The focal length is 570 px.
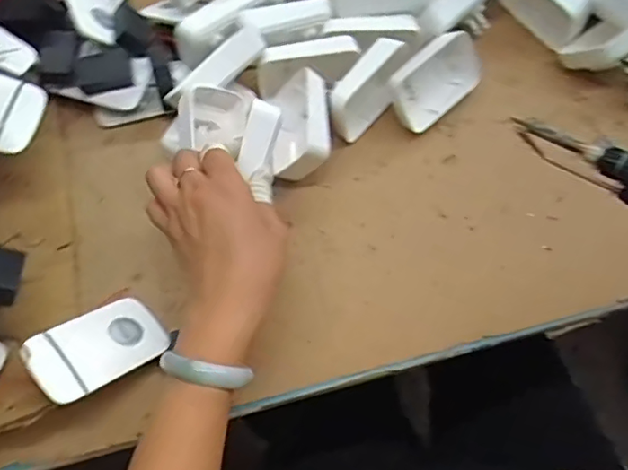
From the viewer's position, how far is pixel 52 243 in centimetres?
48.3

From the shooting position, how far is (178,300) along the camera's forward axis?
0.46 metres

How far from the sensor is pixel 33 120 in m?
0.44

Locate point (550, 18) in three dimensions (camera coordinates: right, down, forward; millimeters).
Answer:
(242, -223, 585)

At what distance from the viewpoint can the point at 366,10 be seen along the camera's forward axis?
0.54 meters

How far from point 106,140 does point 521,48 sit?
42.0cm

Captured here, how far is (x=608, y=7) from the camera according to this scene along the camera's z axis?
1.897ft

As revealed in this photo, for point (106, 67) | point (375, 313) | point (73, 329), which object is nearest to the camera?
point (73, 329)

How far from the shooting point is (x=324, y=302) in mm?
472

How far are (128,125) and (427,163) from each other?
0.28 meters

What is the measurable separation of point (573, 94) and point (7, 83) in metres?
0.52

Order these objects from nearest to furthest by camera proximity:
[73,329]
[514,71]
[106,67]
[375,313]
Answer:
1. [73,329]
2. [375,313]
3. [106,67]
4. [514,71]

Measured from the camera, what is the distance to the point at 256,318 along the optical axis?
37.8 cm

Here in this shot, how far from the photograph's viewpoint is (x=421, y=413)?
569mm

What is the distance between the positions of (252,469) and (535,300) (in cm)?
31.0

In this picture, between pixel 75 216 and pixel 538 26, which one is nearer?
pixel 75 216

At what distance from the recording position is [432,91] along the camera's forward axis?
54.6 centimetres

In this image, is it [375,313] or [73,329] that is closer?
[73,329]

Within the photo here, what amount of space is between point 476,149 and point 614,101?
158 mm

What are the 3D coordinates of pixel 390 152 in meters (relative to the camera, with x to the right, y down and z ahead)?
(0.070, -0.077, 0.525)

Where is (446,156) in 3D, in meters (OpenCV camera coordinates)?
(0.124, -0.073, 0.532)

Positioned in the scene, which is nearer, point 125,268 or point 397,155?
point 125,268

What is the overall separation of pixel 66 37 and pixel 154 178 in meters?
0.20
